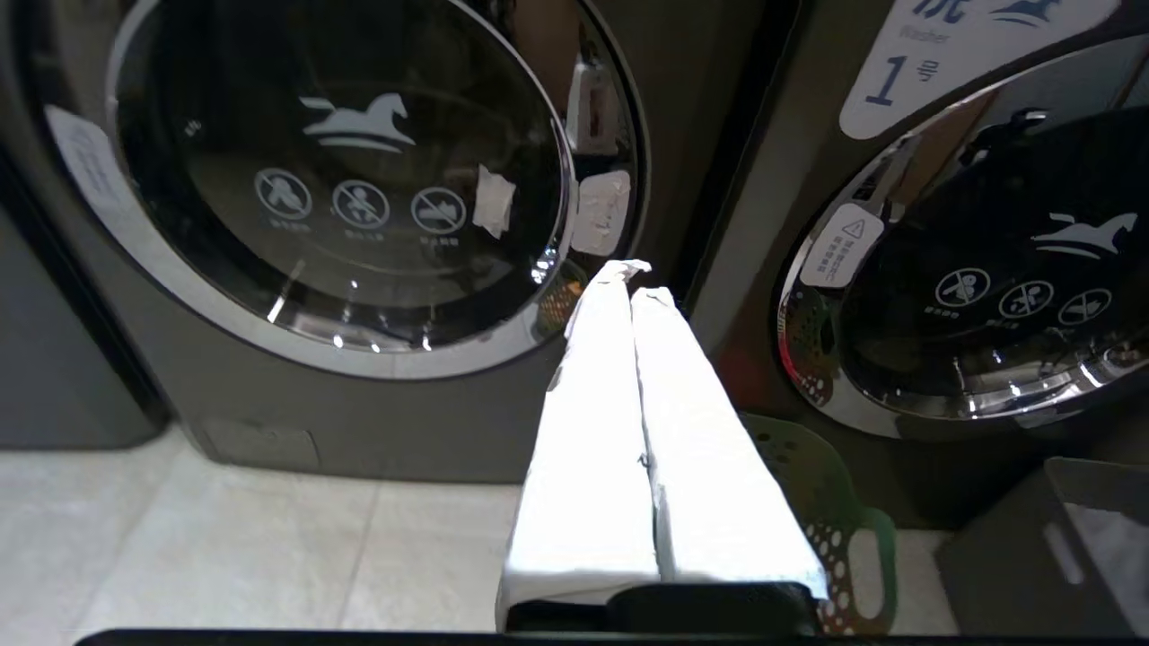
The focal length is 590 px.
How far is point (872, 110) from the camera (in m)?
0.48
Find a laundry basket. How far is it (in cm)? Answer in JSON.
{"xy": [800, 456], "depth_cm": 80.6}
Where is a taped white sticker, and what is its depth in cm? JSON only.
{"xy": [851, 231], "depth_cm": 56.8}
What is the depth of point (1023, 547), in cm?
81.8
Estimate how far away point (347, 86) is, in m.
0.49
